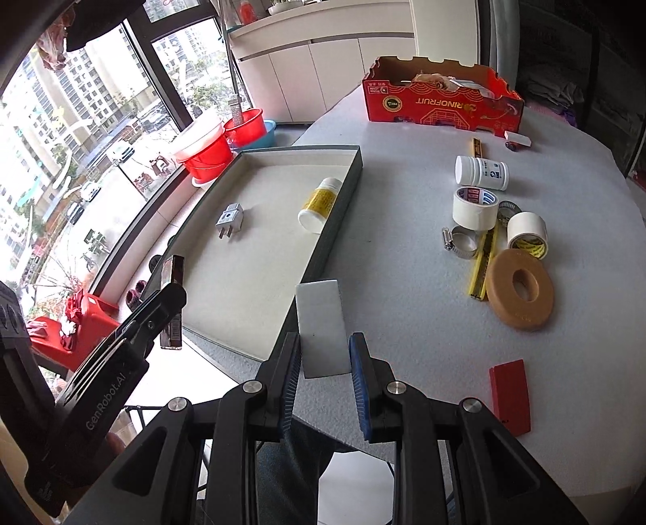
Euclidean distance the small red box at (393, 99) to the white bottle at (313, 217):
291 mm
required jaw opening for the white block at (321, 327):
23 mm
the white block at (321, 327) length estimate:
49 mm
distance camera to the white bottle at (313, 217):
252 mm
